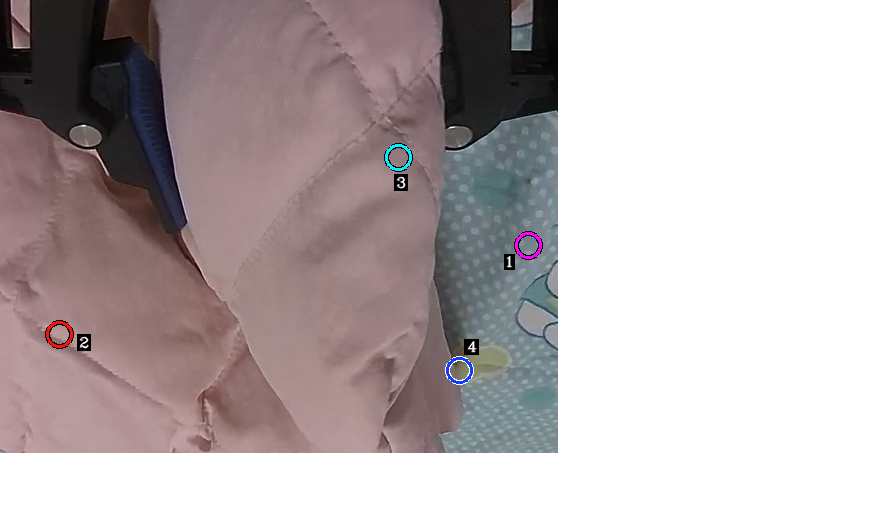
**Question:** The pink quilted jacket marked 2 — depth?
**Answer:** 0.106 metres

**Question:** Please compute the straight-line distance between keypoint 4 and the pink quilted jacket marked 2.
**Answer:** 0.190 metres

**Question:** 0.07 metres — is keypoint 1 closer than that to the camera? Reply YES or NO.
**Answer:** NO

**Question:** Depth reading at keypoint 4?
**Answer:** 0.205 metres

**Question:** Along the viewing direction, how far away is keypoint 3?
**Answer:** 0.074 metres

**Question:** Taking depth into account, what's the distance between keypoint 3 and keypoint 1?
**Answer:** 0.134 metres

